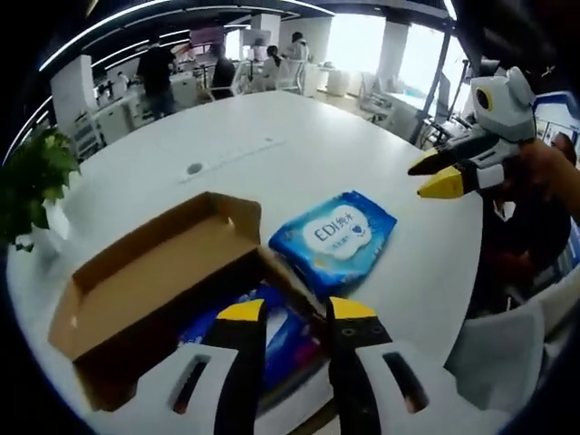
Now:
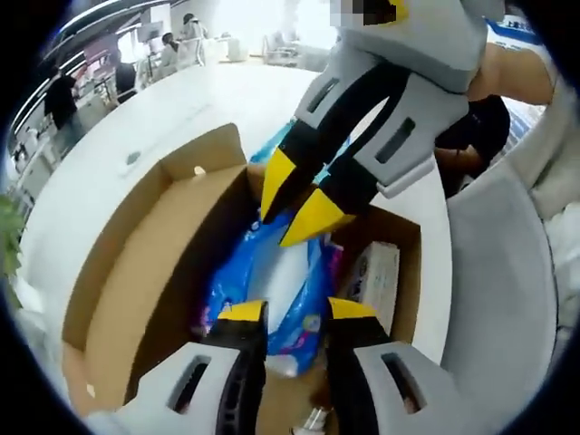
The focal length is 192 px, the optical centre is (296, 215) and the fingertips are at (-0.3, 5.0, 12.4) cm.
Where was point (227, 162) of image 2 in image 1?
[248, 233]
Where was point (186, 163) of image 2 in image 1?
[224, 209]
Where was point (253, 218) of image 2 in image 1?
[254, 286]
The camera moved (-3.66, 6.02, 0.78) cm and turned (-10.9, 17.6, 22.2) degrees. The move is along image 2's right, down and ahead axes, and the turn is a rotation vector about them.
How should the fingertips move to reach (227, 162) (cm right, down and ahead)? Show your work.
Same point in image 1: (248, 233)
Lens distortion: too large to triangulate
Depth by eye ≈ 16.0 cm
Right of the camera ≈ -6.2 cm
Down from the camera ≈ -4.8 cm
Offset = (right, down, depth) − fingertips = (-6.2, -4.8, 16.0) − (-0.3, 5.0, 12.4) = (-5.9, -9.8, 3.6) cm
Is that point where the fingertips would close? no
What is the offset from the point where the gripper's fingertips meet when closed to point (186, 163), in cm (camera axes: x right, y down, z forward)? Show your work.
Same point in image 1: (224, 209)
Lens distortion: too large to triangulate
Depth by eye ≈ 18.7 cm
Right of the camera ≈ -12.6 cm
Down from the camera ≈ -6.0 cm
Offset = (right, down, depth) − fingertips = (-12.6, -6.0, 18.7) − (-0.3, 5.0, 12.4) = (-12.3, -11.0, 6.3) cm
Is that point where the fingertips would close? no
